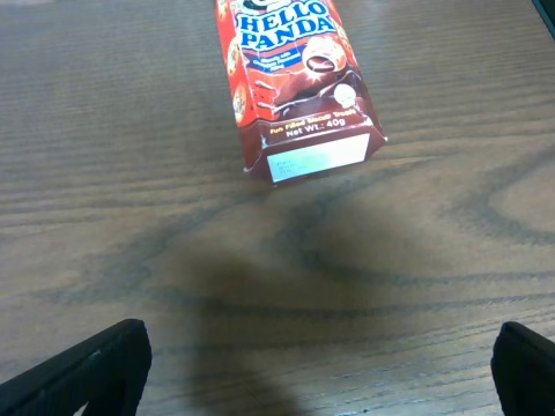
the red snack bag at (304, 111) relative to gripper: left by 0.006 m, up by 0.032 m, forward by 0.123 m
